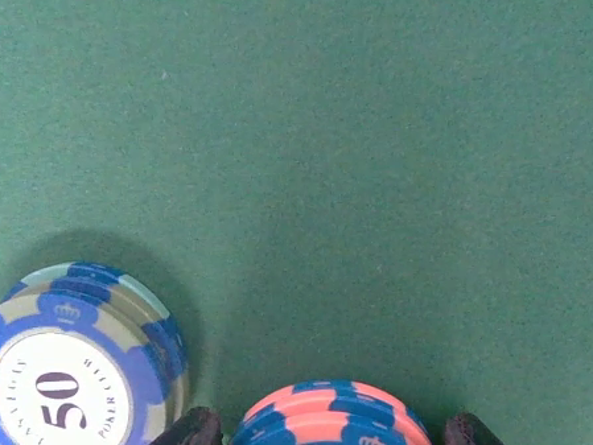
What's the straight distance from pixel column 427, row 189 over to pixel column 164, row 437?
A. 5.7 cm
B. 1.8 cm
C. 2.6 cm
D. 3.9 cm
A.

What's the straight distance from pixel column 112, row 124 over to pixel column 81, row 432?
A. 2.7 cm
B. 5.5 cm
B.

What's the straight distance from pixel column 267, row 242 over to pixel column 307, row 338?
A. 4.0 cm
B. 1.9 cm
B.

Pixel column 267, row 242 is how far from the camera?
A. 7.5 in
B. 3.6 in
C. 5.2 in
B.

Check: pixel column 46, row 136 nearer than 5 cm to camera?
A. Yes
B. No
B.

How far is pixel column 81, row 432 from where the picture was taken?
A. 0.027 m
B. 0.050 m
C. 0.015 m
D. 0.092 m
D.

